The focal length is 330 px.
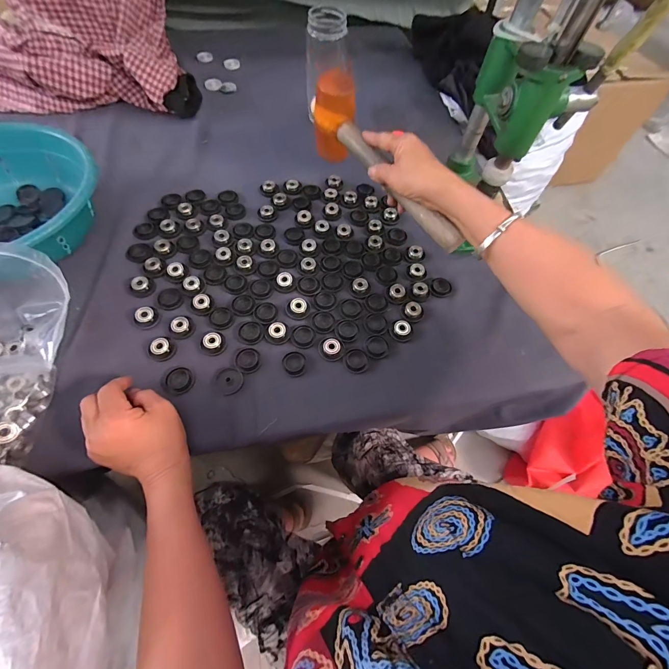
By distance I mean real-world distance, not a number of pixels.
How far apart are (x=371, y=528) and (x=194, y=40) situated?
1.09 m

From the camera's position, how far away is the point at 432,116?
0.68 meters

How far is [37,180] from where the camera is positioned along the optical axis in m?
0.53

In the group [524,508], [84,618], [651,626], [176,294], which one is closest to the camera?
[651,626]

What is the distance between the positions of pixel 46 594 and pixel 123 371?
0.22 metres

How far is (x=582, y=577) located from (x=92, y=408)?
1.357ft

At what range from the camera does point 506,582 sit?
0.20 meters

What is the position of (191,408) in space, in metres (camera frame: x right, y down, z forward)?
(-0.169, 0.088, 0.392)

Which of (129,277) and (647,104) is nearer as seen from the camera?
(129,277)

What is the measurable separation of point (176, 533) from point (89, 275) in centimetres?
36.5

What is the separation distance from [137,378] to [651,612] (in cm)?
45.8

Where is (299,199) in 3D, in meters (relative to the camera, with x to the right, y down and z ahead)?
(-0.059, -0.228, 0.555)

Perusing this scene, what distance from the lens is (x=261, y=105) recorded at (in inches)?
25.67

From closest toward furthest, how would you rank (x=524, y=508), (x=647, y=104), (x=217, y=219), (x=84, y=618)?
1. (x=524, y=508)
2. (x=84, y=618)
3. (x=217, y=219)
4. (x=647, y=104)

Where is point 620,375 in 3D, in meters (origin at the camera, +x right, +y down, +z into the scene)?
(0.217, 0.031, 0.250)

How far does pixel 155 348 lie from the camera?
408 mm

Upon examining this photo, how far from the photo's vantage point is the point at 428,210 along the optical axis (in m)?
0.41

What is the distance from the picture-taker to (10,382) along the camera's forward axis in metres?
0.38

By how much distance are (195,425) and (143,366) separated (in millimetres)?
100

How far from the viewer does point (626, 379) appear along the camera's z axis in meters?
0.24

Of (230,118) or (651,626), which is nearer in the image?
(651,626)

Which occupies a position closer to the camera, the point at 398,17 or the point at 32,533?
the point at 32,533

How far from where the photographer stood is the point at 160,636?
252mm
